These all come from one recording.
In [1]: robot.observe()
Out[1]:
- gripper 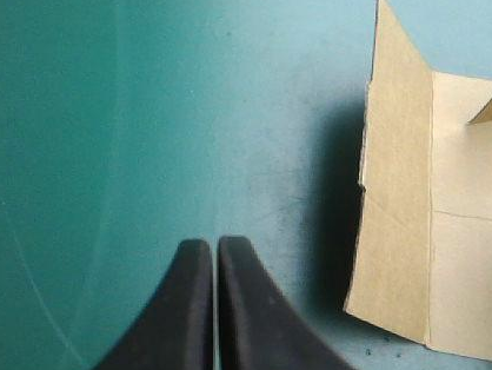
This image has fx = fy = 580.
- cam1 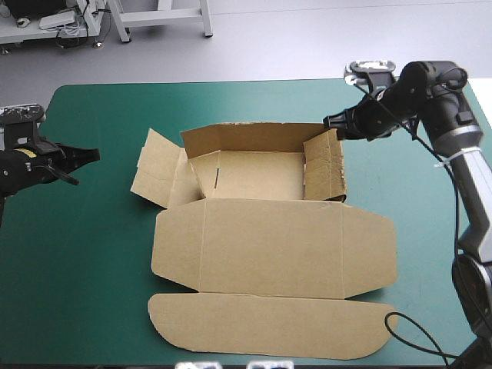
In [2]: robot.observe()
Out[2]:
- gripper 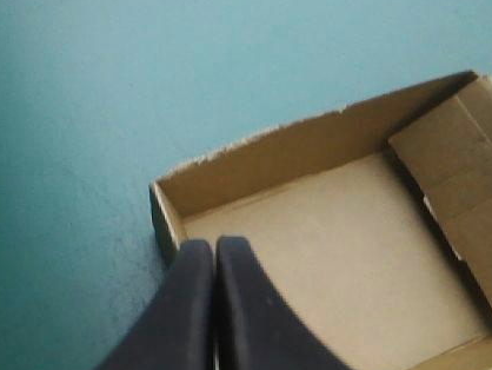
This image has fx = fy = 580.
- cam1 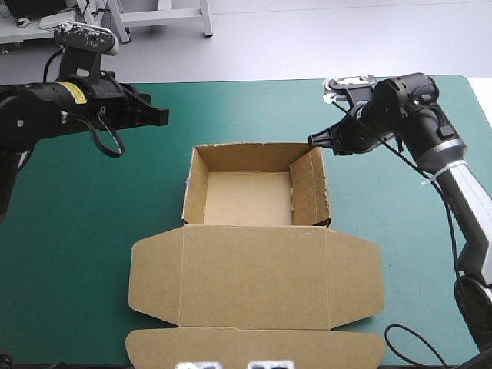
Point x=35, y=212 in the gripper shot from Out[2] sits 48 cm from the camera.
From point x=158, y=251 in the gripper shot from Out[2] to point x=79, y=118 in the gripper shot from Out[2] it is 14 cm.
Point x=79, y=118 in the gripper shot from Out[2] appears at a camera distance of 52 cm.
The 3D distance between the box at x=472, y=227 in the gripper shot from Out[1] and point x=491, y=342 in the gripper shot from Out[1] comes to 6 cm.
